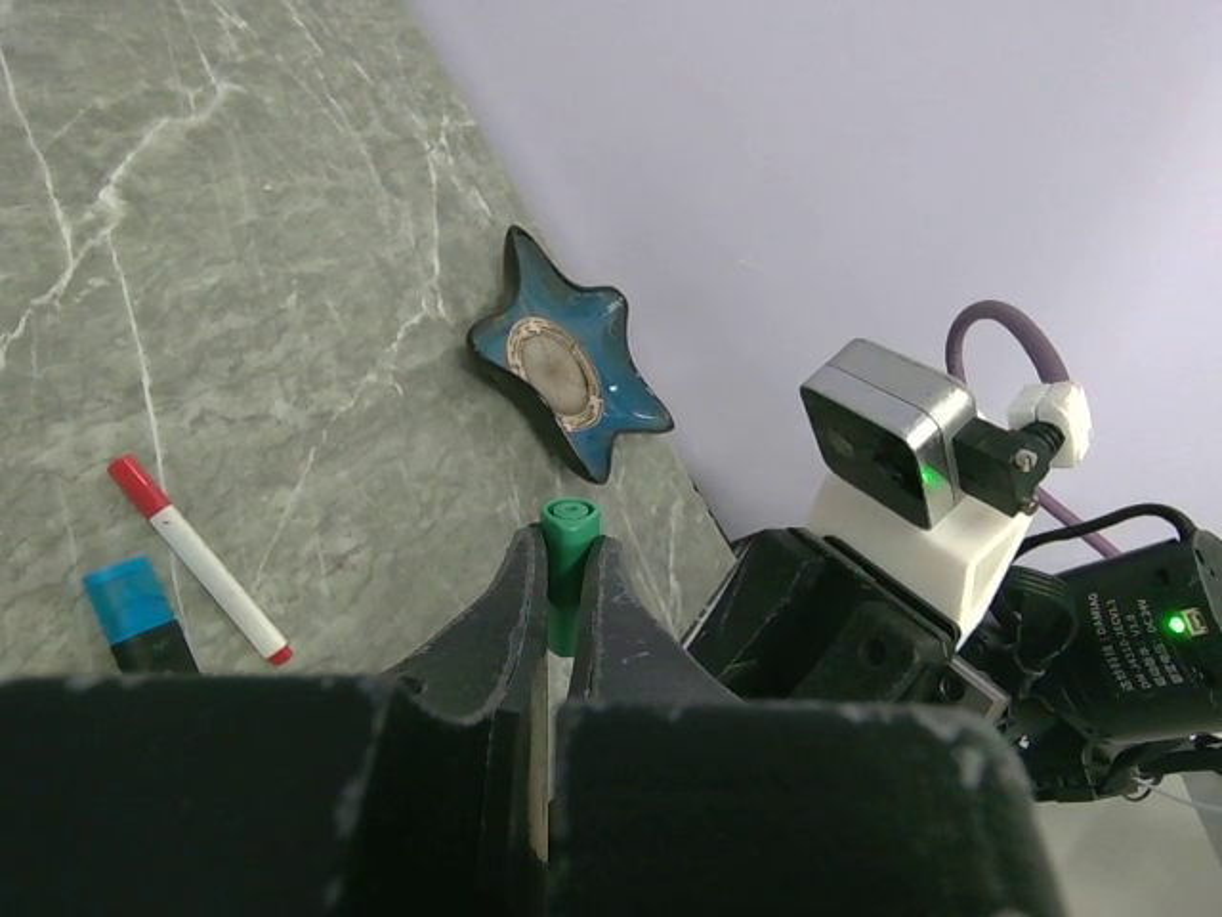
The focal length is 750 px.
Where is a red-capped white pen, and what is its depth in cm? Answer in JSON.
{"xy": [125, 469], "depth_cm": 34.5}
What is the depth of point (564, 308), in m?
0.645
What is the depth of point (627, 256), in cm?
72.6
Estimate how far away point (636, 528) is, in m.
0.631
